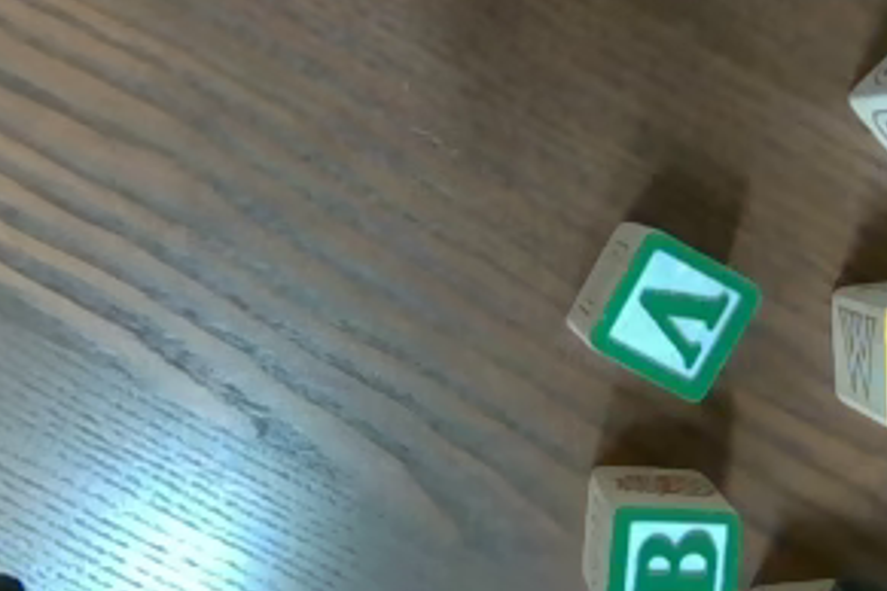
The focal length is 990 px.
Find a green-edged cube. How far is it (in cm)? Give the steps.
Location: (662, 312)
Edge pixels: (630, 366), (697, 250)
Apparent size = √((697 - 630)² + (366 - 250)²) = 134 px
Actual size ≈ 3.0 cm
Depth = focal length · actual size / apparent size = 990 · 3.0 / 134 = 22.2 cm
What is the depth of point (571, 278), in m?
0.25
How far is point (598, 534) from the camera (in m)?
0.24
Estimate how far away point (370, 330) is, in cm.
25.4
